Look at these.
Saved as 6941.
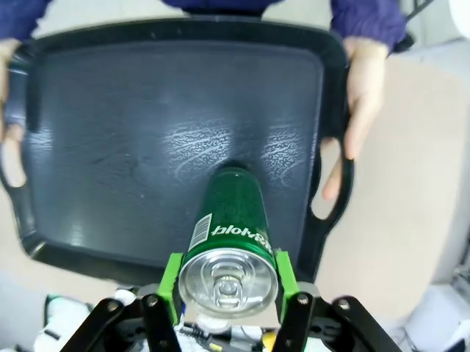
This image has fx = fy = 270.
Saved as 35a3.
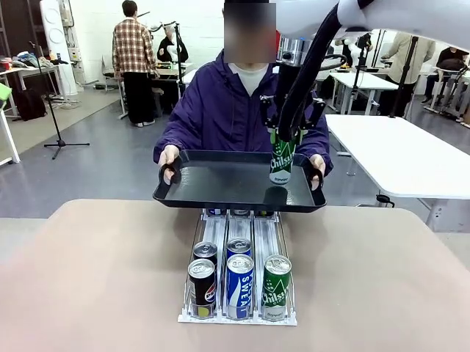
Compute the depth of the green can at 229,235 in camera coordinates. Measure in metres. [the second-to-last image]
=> 0.123
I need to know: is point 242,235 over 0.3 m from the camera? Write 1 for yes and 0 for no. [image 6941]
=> 0
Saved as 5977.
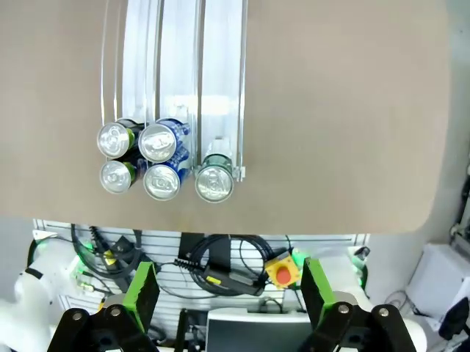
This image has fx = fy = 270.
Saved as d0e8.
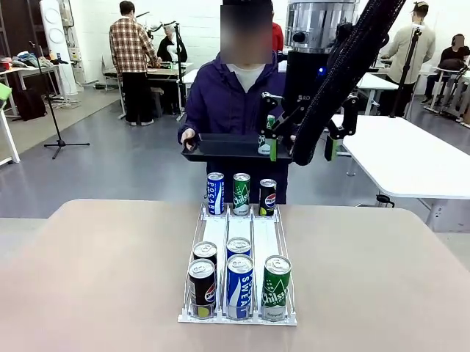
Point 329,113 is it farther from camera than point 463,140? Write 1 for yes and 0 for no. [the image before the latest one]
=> 0
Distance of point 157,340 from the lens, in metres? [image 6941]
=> 0.077
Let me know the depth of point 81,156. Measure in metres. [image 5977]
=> 0.482
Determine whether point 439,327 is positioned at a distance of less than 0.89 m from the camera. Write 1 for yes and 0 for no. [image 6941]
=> 0
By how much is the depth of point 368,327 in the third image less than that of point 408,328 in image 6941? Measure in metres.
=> 1.582
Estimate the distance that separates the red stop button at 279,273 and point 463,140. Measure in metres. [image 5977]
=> 1.795
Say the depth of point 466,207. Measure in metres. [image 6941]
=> 1.404
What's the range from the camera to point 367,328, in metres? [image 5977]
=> 0.081
